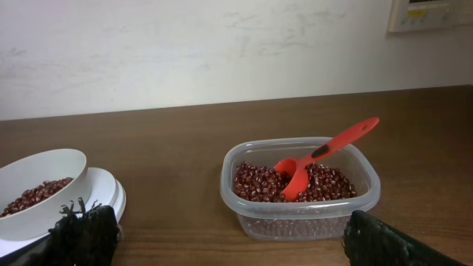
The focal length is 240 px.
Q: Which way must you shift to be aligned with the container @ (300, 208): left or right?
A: Should be right.
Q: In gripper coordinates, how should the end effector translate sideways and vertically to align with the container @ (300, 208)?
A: The gripper should go 5.9 centimeters right and 8.3 centimeters down.
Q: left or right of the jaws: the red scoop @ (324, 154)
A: Easy: right.
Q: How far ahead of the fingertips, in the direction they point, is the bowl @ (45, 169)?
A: Close to 19.8 centimeters.
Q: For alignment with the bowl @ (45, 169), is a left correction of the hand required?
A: Yes.
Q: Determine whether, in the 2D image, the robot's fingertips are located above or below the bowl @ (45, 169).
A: The robot's fingertips appear below the bowl @ (45, 169) in the 2D image.
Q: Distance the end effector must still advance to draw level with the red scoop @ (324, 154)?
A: 14.8 centimeters forward.
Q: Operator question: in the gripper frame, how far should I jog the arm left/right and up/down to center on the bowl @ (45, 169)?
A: Aligning the claw with the bowl @ (45, 169) in the end effector's frame takes 25.7 centimeters left and 10.8 centimeters down.
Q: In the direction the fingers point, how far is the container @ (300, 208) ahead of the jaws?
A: 9.8 centimeters ahead.
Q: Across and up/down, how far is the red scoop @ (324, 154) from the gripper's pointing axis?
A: You'd move 9.4 centimeters right and 5.4 centimeters down.
